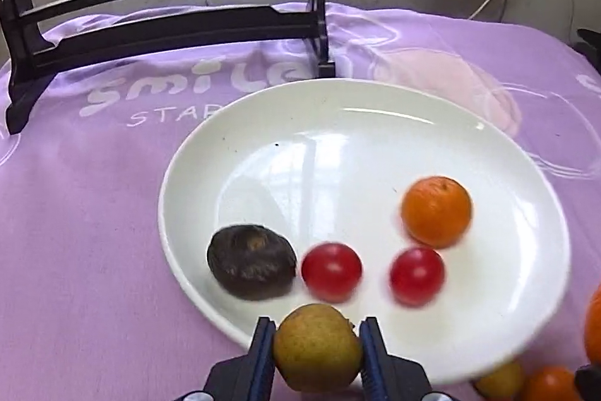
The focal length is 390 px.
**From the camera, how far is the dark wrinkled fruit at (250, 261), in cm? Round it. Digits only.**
19

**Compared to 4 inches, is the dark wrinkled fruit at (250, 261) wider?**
nope

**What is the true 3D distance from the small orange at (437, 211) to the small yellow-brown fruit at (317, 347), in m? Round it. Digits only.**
0.14

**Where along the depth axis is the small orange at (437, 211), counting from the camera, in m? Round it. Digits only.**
0.21

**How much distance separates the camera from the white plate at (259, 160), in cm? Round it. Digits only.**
28

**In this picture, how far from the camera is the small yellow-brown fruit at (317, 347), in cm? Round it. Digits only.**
11

